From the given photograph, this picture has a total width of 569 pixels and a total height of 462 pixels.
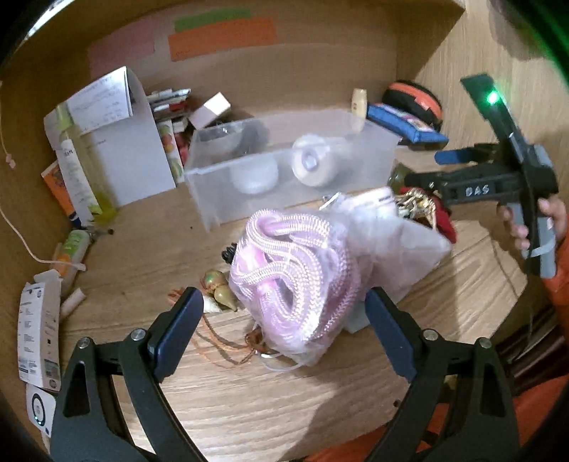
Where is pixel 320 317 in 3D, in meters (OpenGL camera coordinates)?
(0.017, -0.041, -0.095)

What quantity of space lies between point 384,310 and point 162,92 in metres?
0.421

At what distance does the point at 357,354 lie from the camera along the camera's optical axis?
131 millimetres

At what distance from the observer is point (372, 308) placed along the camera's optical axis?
95 mm

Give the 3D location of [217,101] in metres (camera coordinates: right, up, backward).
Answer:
(-0.114, 0.218, -0.311)

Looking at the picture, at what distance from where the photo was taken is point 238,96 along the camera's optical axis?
375 millimetres

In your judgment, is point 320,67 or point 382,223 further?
point 320,67

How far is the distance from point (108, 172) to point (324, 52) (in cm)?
47.9

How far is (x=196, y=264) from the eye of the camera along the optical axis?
206 millimetres

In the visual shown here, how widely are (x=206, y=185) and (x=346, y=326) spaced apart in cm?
17.8

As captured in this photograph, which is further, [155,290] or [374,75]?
[374,75]

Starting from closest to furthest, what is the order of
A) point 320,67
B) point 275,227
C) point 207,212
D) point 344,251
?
point 344,251, point 275,227, point 207,212, point 320,67

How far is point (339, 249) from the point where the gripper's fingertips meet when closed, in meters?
0.046

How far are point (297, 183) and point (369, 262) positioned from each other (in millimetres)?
148

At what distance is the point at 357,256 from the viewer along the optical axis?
0.355ft

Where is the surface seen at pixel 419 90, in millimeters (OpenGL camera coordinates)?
(285, 295, -324)

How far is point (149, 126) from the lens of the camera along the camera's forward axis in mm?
247

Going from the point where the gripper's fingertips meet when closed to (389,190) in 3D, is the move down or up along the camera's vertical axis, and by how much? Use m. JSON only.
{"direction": "up", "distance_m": 0.069}

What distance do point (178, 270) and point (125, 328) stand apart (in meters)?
0.084

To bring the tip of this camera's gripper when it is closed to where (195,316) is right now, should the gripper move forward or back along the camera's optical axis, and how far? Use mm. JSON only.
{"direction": "back", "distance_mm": 37}

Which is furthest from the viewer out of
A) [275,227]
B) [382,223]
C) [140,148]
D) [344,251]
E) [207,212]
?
[140,148]

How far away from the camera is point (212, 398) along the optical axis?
11.2 cm

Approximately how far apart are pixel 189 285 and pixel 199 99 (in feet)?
1.177

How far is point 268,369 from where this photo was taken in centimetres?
13.0

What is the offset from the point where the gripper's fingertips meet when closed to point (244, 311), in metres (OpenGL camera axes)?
(-0.032, -0.031, -0.036)

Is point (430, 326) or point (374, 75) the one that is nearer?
point (430, 326)

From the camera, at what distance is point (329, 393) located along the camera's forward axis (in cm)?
11.3
